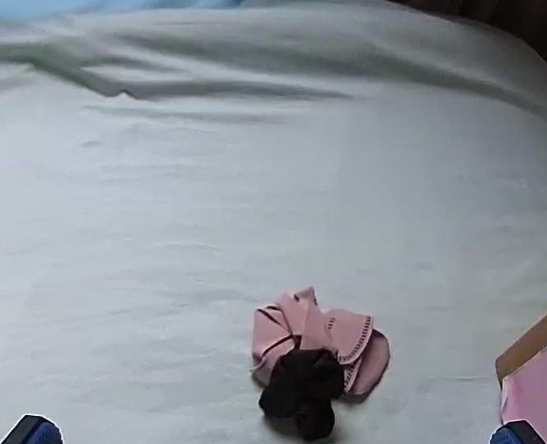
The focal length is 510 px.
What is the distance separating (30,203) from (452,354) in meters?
0.398

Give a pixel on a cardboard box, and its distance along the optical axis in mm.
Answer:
[529,353], 369 mm

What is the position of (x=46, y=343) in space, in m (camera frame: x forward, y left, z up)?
(0.344, 0.170, -0.087)

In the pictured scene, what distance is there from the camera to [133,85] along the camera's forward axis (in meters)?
0.516

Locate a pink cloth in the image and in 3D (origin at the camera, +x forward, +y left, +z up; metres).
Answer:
[330, 338], at (0.369, -0.043, -0.086)

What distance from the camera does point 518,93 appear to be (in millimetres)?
690

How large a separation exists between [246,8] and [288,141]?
8.48 inches

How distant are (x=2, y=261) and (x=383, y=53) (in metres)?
0.512

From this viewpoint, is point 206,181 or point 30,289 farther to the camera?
point 206,181

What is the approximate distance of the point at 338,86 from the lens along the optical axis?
0.591 m

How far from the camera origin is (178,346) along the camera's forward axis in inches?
14.43

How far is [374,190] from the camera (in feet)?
1.688

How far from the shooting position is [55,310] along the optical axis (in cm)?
36.3

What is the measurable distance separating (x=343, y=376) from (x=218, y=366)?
9.3 cm

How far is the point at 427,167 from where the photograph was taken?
0.556 metres

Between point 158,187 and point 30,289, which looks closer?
point 30,289

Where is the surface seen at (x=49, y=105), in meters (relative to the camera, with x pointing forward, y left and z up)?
(0.497, 0.238, 0.131)

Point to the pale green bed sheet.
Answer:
(30, 236)

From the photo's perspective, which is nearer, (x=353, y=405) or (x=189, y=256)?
(x=353, y=405)

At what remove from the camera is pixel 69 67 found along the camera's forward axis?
52.2 cm
